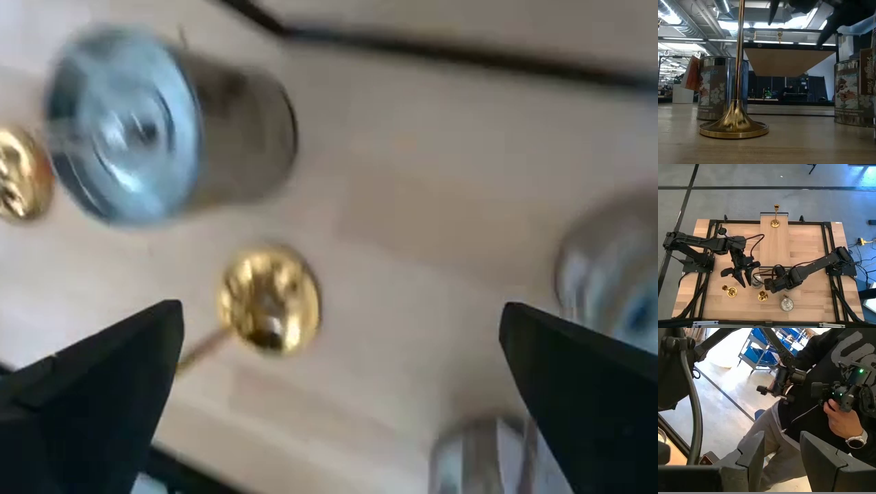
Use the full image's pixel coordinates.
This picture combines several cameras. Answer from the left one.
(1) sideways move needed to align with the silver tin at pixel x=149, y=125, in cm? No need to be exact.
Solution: left: 7
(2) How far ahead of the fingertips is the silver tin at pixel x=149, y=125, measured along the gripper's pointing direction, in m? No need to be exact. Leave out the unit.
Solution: 0.07
